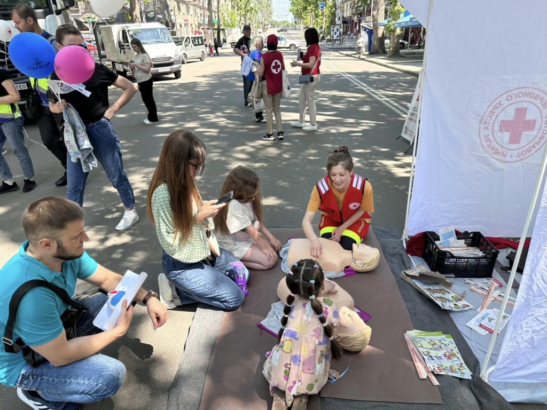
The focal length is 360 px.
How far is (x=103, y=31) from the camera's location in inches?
707

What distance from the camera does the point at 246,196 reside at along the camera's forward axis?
10.2 ft

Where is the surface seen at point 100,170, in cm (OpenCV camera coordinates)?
(-289, -58, 599)

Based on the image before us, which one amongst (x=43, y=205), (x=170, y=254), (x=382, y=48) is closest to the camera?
(x=43, y=205)

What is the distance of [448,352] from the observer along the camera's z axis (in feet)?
7.95

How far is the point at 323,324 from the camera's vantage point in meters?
1.99

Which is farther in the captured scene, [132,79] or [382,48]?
[382,48]

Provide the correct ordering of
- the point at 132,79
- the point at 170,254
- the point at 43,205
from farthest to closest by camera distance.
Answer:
the point at 132,79 → the point at 170,254 → the point at 43,205

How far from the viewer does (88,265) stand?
7.35ft

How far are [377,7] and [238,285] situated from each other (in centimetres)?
2602

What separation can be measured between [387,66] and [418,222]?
18045mm

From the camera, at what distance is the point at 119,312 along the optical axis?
2031 millimetres

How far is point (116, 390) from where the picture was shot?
199 cm

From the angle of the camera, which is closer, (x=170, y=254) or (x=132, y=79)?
(x=170, y=254)

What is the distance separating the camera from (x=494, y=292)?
3000 mm

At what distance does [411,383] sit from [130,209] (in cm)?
340

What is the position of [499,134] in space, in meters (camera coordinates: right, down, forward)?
(2.02, -0.63, 3.22)

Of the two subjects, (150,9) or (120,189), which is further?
(150,9)

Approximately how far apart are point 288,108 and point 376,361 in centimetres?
853

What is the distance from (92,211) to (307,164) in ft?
10.6

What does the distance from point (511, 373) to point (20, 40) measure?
4609 mm

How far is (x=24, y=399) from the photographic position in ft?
6.34

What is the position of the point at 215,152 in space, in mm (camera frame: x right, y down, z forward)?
(-1048, -942, 6512)
